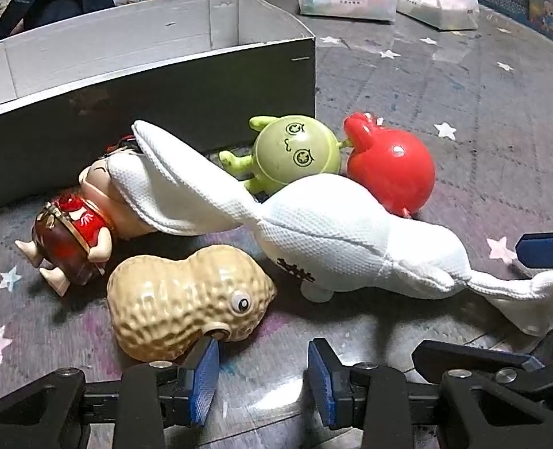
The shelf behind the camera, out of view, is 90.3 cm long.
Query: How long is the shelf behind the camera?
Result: The shelf is 90.3 cm long.
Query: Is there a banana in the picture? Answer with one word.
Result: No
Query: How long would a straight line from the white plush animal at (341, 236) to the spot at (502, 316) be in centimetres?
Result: 10.0 centimeters.
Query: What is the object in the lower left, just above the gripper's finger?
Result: It is a tan toy shaped like a peanut with an eye on it.
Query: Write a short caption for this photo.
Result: Small toys on a star-patterned surface
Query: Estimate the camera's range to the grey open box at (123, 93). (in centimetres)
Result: 23.6 centimeters.
